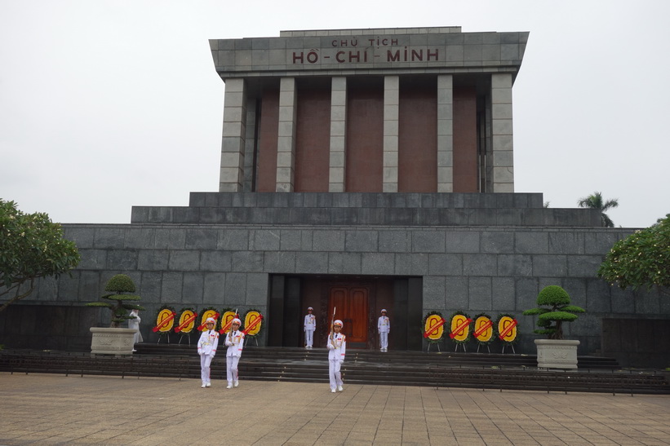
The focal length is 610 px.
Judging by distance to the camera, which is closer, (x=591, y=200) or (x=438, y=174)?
(x=438, y=174)

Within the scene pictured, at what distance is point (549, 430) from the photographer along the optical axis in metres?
10.5

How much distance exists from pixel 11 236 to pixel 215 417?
12866mm

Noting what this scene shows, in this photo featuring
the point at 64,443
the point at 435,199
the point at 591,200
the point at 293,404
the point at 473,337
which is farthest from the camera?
the point at 591,200

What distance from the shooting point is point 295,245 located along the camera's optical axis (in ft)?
82.2

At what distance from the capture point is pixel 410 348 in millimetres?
23906

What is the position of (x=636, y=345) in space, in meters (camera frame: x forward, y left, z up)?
(21.39, -10.57, -4.30)

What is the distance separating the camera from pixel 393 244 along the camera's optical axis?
81.0 feet

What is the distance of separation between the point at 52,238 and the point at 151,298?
4927mm

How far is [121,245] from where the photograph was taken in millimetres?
25734

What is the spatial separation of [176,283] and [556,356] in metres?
14.8

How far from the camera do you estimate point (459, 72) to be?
103 feet

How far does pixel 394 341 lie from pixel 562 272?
23.5 ft

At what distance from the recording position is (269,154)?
1315 inches

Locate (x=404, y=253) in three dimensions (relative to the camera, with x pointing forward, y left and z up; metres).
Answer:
(24.56, -2.80, -1.25)

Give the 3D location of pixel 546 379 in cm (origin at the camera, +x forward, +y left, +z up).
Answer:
(1709, -593, -440)

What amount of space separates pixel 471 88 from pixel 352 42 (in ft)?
23.1

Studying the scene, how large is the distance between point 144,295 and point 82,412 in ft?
47.1

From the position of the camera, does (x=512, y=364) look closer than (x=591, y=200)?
Yes

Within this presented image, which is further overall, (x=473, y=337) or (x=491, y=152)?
(x=491, y=152)

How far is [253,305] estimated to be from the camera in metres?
24.5

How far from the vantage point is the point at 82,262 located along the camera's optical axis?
1013 inches

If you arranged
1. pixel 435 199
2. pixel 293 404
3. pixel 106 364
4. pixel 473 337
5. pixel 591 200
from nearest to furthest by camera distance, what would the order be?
pixel 293 404
pixel 106 364
pixel 473 337
pixel 435 199
pixel 591 200
